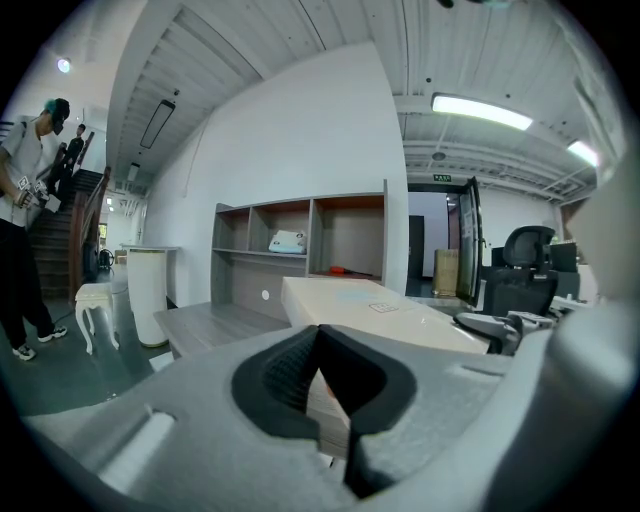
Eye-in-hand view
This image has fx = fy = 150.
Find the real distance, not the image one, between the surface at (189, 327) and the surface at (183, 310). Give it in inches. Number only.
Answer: 8.2
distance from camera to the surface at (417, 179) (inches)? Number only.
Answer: 100.8
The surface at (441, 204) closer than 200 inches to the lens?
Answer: yes
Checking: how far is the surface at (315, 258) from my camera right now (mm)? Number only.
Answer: 564
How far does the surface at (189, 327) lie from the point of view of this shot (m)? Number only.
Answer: 0.485
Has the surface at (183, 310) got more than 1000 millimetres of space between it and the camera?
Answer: no
